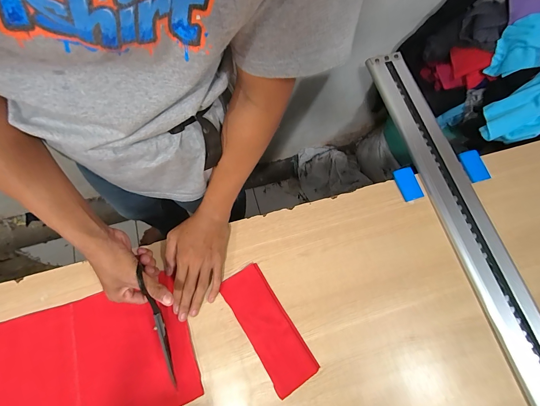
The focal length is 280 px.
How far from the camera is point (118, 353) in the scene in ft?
1.562

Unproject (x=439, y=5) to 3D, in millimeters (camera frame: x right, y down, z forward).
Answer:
(476, -554, 778)

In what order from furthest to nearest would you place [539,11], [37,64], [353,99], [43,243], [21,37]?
[43,243] → [353,99] → [539,11] → [37,64] → [21,37]

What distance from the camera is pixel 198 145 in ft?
1.272

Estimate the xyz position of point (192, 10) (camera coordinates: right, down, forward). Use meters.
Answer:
(-0.061, -0.152, 0.219)

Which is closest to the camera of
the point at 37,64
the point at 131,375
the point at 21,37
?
the point at 21,37

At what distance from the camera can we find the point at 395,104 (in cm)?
63.5

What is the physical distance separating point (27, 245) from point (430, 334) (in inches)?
63.16

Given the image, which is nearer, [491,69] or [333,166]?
[491,69]

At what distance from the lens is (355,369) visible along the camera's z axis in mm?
473

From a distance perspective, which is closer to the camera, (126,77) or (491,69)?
(126,77)

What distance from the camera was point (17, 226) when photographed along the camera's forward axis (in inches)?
51.39

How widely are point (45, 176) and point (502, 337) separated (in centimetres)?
74.8

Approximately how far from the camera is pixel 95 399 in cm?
44.4

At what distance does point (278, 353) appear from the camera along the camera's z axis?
0.477 meters

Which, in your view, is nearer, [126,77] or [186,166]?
[126,77]

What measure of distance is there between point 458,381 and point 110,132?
642 mm

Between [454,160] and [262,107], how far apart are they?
46.3 centimetres

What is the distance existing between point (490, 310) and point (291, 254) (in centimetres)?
36.7

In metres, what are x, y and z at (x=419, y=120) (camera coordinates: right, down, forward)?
(0.331, -0.183, 0.613)

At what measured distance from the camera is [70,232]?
367 millimetres

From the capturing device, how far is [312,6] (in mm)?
231

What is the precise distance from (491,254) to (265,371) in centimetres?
46.3
